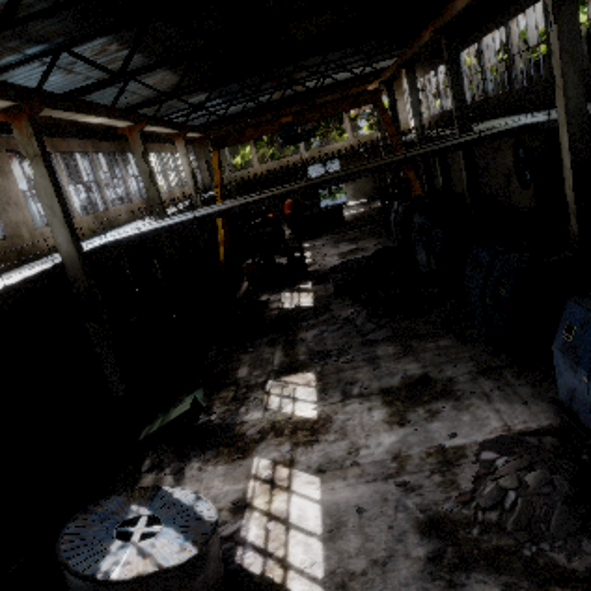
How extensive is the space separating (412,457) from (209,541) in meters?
3.89

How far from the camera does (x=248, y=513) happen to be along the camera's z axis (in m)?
9.01

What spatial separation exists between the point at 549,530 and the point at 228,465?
224 inches

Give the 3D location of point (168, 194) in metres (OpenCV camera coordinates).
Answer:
(-8.43, -6.42, 39.61)

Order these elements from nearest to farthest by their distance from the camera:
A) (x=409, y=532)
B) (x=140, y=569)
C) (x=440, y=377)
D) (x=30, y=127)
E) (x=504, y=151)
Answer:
1. (x=140, y=569)
2. (x=409, y=532)
3. (x=440, y=377)
4. (x=30, y=127)
5. (x=504, y=151)

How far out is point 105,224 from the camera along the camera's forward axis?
86.9 ft

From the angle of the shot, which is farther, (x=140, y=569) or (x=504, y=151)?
(x=504, y=151)

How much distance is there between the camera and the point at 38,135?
48.5 ft

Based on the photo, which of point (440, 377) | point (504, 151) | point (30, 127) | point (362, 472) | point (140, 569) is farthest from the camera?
point (504, 151)

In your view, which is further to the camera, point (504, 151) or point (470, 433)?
point (504, 151)

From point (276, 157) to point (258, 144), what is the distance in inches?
107

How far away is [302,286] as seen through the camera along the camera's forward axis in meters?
24.7

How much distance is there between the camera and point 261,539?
8.25m

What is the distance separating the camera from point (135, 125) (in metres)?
24.2

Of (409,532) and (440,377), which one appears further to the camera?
(440,377)

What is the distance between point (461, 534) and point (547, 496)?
1.13 metres

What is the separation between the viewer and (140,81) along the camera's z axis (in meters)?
24.2

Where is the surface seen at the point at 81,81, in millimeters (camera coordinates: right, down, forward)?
(-7939, -7746, 22465)

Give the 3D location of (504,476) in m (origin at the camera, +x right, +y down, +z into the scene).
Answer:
(2.73, 2.40, 7.83)

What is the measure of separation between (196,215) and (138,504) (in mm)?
12587

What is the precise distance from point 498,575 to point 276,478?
4.21m

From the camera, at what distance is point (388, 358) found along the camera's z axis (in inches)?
558

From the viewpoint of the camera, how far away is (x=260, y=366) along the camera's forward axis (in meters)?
16.0
